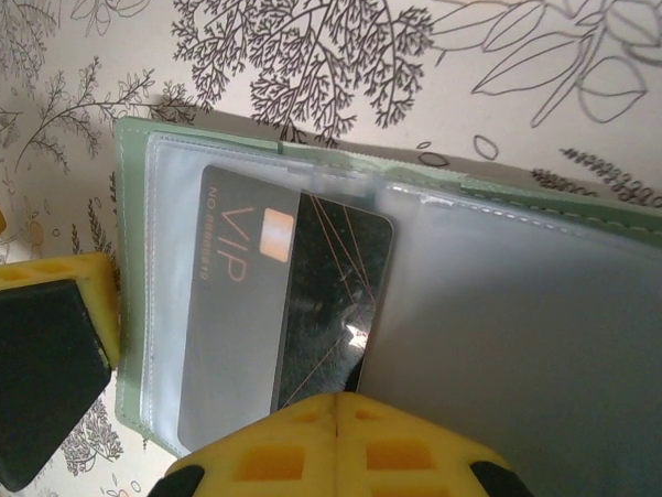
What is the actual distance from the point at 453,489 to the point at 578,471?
0.109 feet

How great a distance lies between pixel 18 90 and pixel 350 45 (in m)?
0.171

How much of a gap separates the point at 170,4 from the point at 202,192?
0.187 ft

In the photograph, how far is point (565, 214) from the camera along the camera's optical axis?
7.2 centimetres

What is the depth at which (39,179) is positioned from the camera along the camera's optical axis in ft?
0.607

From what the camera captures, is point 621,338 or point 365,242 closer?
point 621,338

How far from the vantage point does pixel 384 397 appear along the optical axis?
0.310 ft

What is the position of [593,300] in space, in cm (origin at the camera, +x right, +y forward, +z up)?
(4.3, 7.0, -0.8)

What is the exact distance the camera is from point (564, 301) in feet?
0.237

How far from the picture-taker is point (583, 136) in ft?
0.232

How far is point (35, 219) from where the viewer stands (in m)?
0.191

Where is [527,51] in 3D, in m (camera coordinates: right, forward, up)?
(0.034, 0.074, 0.034)

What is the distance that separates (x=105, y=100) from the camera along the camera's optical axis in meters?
0.149

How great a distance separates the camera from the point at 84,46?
0.499 ft

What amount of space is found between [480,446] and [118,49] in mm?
154

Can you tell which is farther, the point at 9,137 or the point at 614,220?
the point at 9,137

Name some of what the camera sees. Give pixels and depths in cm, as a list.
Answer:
- open holder [131, 206]: 13.7 cm

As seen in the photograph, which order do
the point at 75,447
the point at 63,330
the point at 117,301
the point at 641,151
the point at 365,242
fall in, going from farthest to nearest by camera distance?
the point at 75,447
the point at 117,301
the point at 63,330
the point at 365,242
the point at 641,151
